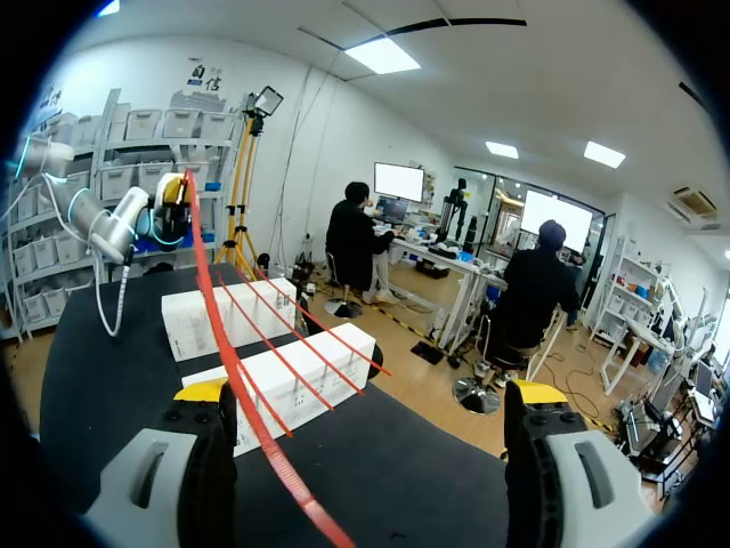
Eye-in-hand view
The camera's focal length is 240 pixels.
- Length of the straight line joining the spot at [477, 391] and the tape at pixel [245, 400]?
[A] 1.68 metres
[B] 2.54 metres
- [A]
- Is the spot at [355, 79] farther from the camera than the tape at pixel [245, 400], or is it the other way around?
[A] the tape at pixel [245, 400]
[B] the spot at [355, 79]
- [B]
- the depth at the spot at [189, 344]?
[A] 0.22 metres
[B] 0.33 metres
- [B]
